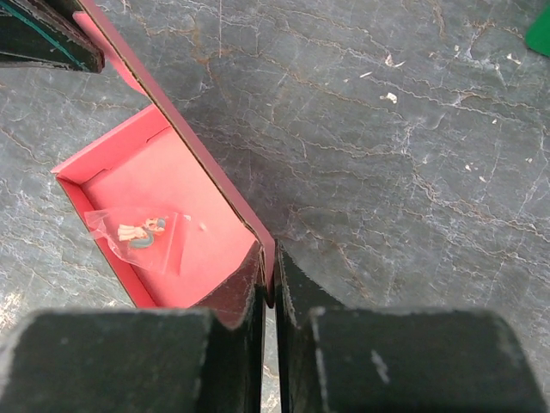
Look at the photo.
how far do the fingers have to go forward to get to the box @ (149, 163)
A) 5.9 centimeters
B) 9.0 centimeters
B) 9.0 centimeters
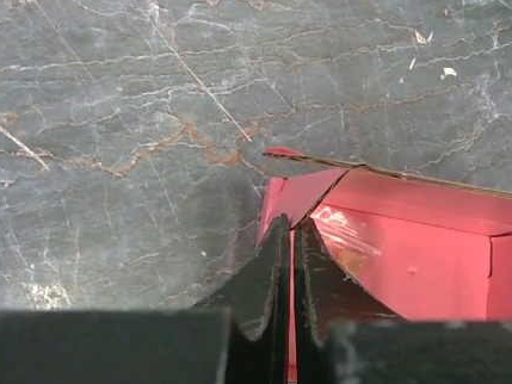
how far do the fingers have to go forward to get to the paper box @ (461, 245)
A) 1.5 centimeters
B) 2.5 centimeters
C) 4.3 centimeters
C) 4.3 centimeters
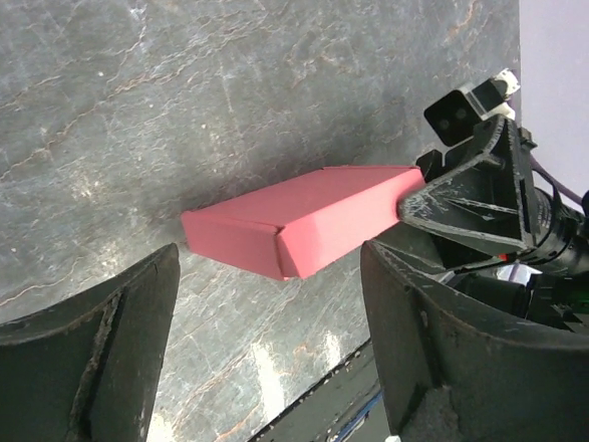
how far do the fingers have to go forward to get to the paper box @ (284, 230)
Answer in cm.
1.9 centimeters.
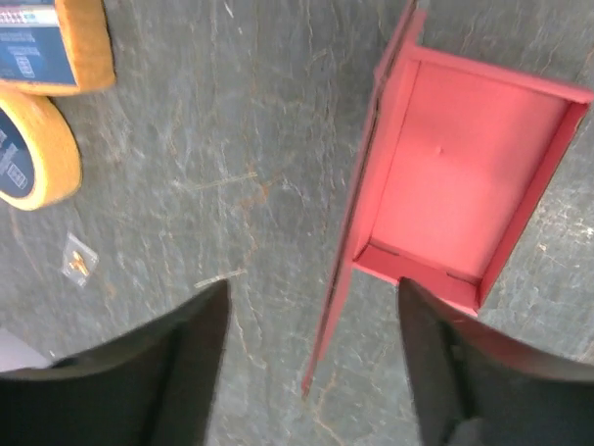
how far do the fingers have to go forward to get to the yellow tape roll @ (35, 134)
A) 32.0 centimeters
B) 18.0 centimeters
B) 18.0 centimeters
